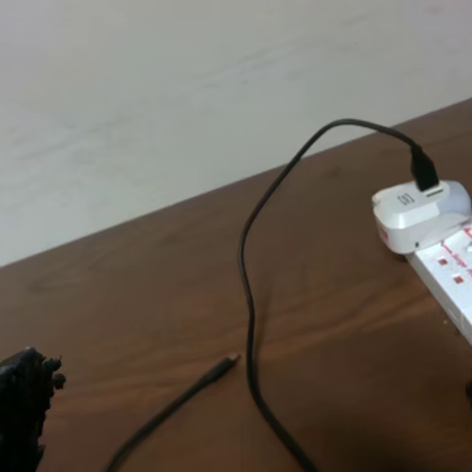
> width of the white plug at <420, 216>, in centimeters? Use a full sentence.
The white plug at <420, 216> measures 7.0 cm across.
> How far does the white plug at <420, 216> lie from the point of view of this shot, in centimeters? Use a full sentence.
The depth of the white plug at <420, 216> is 33.1 cm.
